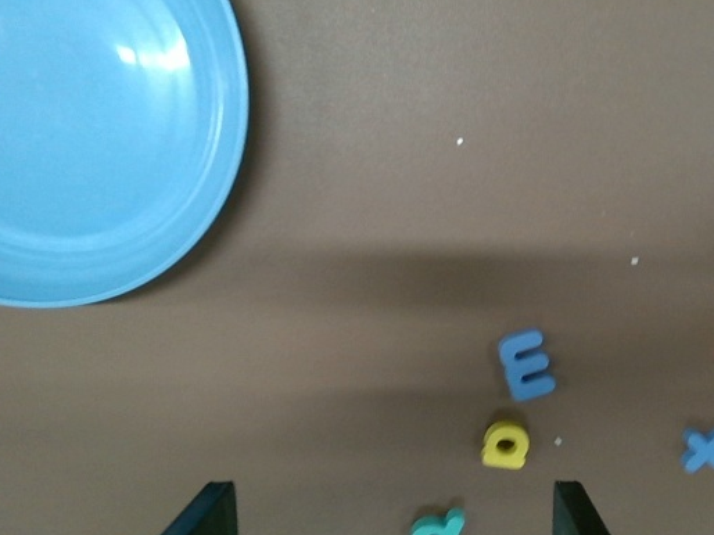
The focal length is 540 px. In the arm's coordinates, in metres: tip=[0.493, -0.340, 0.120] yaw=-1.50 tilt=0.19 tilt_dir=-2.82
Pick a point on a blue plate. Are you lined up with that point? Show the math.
Blue plate: pixel (115, 107)
Where the gripper would land: (398, 342)
Gap right in the image ≈ -0.126 m
Gap up in the image ≈ 0.121 m
Image right, in the arm's axes = (cos(yaw), sin(yaw)) = (cos(-1.50), sin(-1.50)) = (0.071, -0.997)
Image up, in the arm's axes = (-sin(yaw), cos(yaw)) = (0.997, 0.071)
Move = gap right × image right + gap up × image up = -0.126 × (0.071, -0.997) + 0.121 × (0.997, 0.071) = (0.112, 0.134) m
Target = tip + move = (0.493, -0.340) + (0.112, 0.134) = (0.605, -0.206) m
Distance to move = √(0.112² + 0.134²) = 0.175 m
Lined up (within 0.02 m)? 0.175 ≥ 0.02, so no
